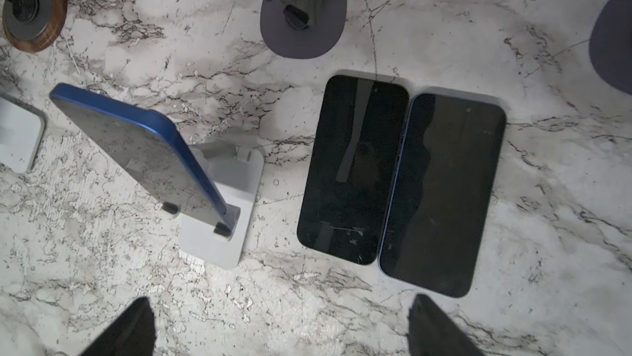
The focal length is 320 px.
If a sideways scanning beam hits the black phone near <362, 108> after the blue-edged phone near <137, 135>, is it travelling toward the left or right?
Right
Suppose this picture is shown in an ordinary, unmirrored preview. Does the black phone near <362, 108> appear on the right or left side of the blue-edged phone near <137, 135>?
Right
A robot must reject the incorrect claim about distance to the camera. Which does it reject: the blue-edged phone near <137, 135> is nearer or the black phone near <362, 108> is nearer?
The black phone is nearer
